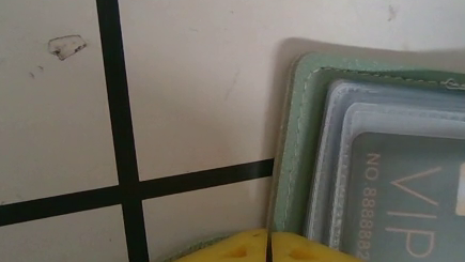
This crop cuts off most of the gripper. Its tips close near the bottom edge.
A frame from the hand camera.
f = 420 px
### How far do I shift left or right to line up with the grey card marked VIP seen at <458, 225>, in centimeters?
Right 4.4 centimeters

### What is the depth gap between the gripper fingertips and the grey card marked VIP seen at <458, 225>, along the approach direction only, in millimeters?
Roughly 6 millimeters

